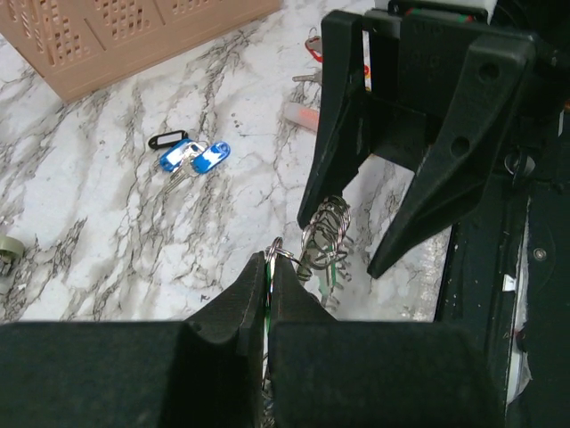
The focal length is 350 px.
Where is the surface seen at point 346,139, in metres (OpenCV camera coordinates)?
(0.035, -0.047, 0.206)

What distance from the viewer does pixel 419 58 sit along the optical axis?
17.1cm

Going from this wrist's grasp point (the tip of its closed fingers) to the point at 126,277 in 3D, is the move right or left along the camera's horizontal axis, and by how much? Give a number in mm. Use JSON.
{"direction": "left", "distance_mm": 157}

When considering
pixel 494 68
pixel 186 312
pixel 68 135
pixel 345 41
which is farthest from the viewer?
pixel 68 135

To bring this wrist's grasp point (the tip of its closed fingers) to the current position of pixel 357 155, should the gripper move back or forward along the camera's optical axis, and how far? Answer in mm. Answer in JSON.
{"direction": "forward", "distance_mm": 75}

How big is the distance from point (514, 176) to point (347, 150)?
24.8cm

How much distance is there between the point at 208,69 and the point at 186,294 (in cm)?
30.1

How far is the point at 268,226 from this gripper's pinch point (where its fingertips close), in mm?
216

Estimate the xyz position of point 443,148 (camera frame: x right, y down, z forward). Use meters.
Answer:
(0.072, -0.032, 0.161)

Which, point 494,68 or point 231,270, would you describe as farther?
point 231,270

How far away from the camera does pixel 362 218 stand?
360 mm

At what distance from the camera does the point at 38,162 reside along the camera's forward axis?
42.5 cm

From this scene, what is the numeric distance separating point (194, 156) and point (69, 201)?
0.152 meters

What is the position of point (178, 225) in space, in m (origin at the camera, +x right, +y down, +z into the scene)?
(-0.117, 0.007, 0.374)

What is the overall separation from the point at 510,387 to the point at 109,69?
1.840ft

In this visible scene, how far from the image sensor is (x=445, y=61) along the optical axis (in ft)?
0.532

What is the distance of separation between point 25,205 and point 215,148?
231 mm

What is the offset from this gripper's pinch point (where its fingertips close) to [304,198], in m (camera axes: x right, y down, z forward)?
(0.017, -0.031, 0.064)

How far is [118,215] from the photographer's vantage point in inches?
15.14

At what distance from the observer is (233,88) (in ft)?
1.472

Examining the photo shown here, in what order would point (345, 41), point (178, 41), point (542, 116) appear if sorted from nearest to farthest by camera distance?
point (345, 41), point (542, 116), point (178, 41)

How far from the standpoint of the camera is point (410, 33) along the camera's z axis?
0.540ft

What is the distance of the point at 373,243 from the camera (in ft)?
1.142

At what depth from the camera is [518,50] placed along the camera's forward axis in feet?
0.430

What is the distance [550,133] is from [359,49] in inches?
12.32

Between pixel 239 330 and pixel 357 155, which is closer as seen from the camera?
pixel 239 330

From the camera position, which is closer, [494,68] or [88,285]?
[494,68]
